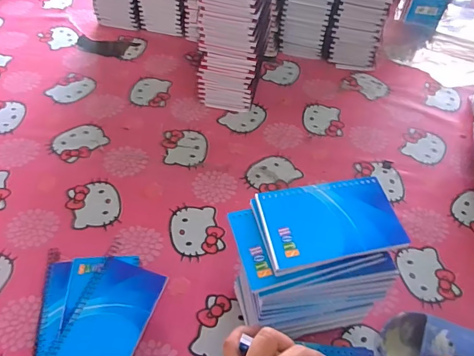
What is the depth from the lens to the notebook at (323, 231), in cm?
38.7
